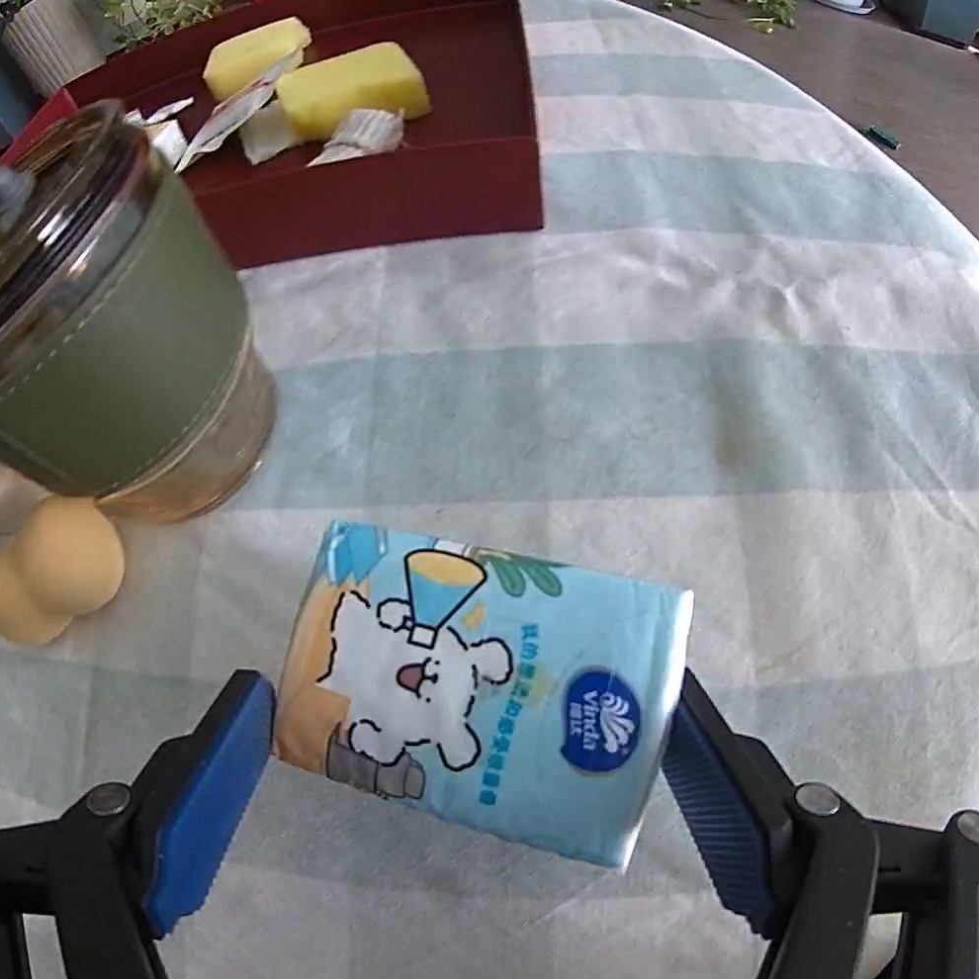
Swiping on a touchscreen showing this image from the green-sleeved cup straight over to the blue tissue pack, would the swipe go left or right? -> right
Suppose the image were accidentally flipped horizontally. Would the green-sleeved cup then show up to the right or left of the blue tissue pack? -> right
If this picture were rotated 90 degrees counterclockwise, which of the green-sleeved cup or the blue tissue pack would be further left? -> the green-sleeved cup
